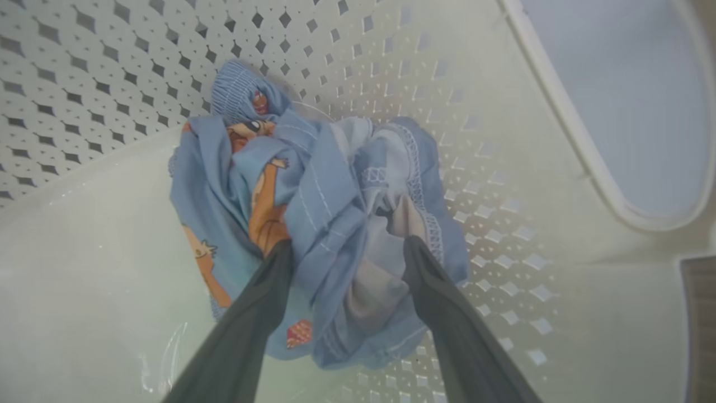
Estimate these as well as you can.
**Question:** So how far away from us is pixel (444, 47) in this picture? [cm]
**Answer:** It's 10.4 centimeters away.

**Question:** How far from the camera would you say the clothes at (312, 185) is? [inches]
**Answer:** Depth: 3.7 inches.

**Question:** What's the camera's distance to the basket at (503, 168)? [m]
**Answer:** It's about 0.112 meters away.

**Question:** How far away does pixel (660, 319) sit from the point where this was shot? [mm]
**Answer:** About 78 millimeters.

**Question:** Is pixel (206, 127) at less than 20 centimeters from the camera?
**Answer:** yes

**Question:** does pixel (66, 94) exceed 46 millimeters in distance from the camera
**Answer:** yes

